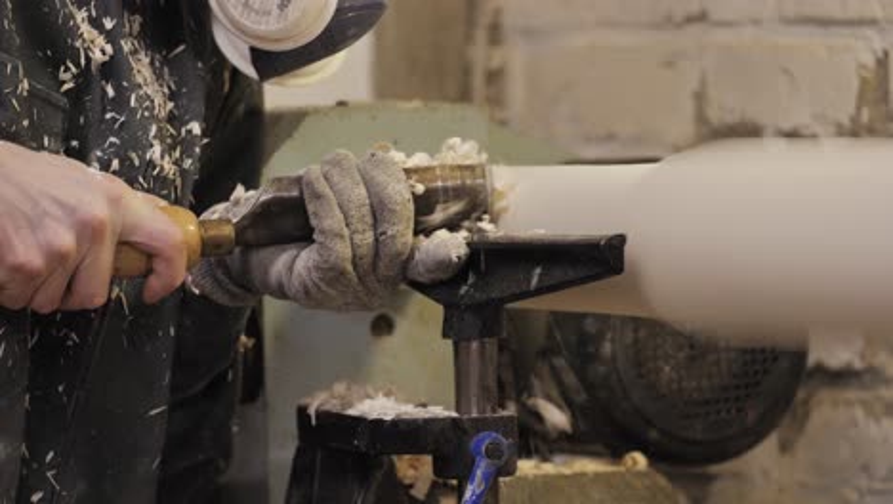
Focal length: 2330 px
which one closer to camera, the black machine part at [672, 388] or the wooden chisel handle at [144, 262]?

The wooden chisel handle.

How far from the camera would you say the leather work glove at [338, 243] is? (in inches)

63.3 inches.

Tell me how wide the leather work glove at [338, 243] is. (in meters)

0.102 meters.

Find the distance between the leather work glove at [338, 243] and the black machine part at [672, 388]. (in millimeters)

446 millimeters.

